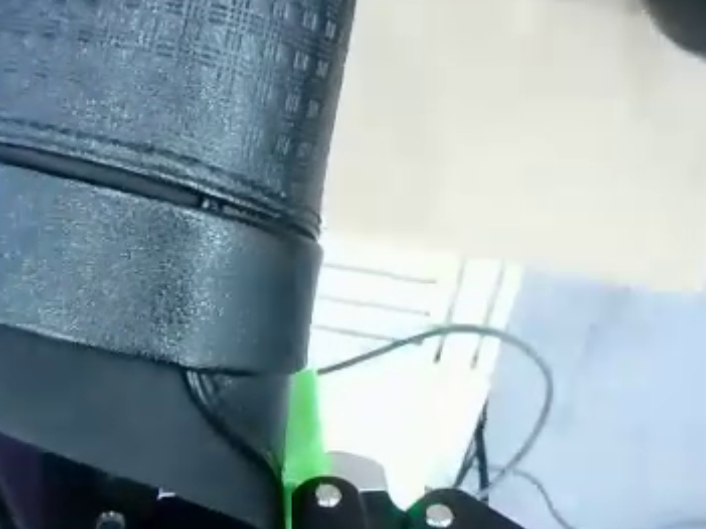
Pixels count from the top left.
(1) is the point at (668,383) further away than 1m from cam
Solution: Yes.
(2) Need depth of the point at (296,234) from the camera. Round it.
Solution: Around 0.10m.
(3) Ranking the point at (216,7) and the point at (409,153) by distance from the camera, which comes out farther?
Solution: The point at (409,153).
